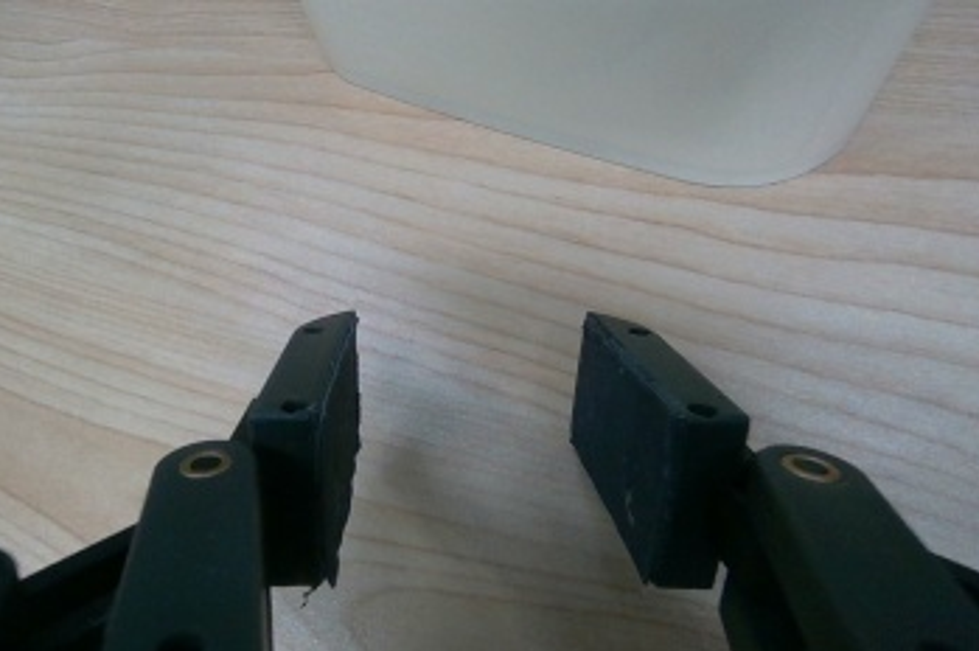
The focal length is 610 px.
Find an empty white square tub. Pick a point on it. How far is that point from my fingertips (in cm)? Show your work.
Where the fingertips would meet: at (456, 371), depth ≈ 11.2 cm
Empty white square tub: at (598, 71), depth ≈ 12.0 cm
Forward = object depth - fingertip depth = 12.0 - 11.2 = 0.8 cm
Right of the fingertips ≈ 2.9 cm
Down from the fingertips ≈ -5.9 cm
Distance = √(forward² + right² + down²) = √(0.8² + 2.9² + (-5.9)²) = 6.6 cm
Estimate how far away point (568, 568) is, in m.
0.100
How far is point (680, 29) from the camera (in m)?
0.104
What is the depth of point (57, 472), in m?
0.132
